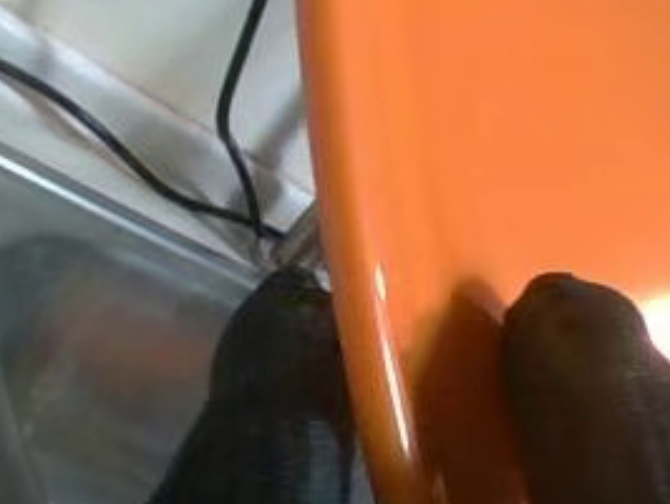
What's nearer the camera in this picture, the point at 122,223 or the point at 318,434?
The point at 318,434.
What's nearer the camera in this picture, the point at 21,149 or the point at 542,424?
The point at 542,424.
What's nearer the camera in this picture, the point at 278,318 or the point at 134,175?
The point at 278,318.
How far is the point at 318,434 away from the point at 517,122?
0.072 m.
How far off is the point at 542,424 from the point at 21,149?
0.402 m.
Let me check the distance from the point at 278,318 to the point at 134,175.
0.464 m.
